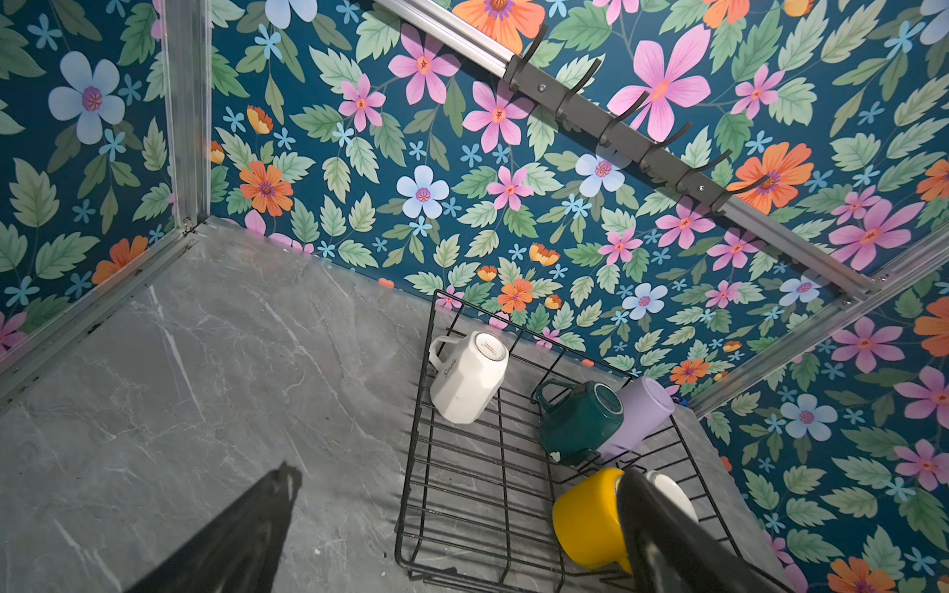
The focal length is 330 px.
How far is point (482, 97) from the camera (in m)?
0.484
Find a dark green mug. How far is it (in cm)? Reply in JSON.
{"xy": [581, 421], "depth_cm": 45.8}
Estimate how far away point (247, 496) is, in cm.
8.2
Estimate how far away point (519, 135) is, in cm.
51.5
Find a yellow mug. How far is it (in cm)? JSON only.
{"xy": [588, 528], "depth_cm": 37.8}
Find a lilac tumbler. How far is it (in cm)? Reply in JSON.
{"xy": [647, 402], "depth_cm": 49.0}
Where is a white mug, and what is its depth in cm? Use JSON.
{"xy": [469, 377], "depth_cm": 42.1}
